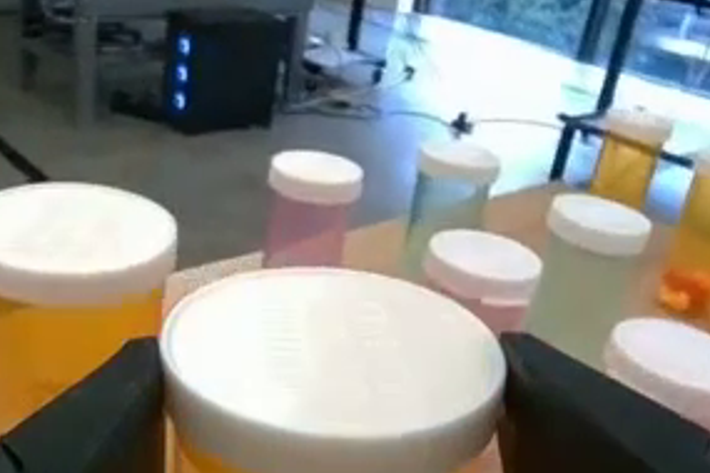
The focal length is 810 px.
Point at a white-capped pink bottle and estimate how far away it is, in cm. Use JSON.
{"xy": [317, 180], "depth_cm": 22.1}
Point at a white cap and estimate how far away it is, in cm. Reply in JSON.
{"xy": [332, 364], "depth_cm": 9.5}
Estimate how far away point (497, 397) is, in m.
0.094
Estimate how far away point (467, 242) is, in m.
0.191
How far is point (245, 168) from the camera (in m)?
3.001
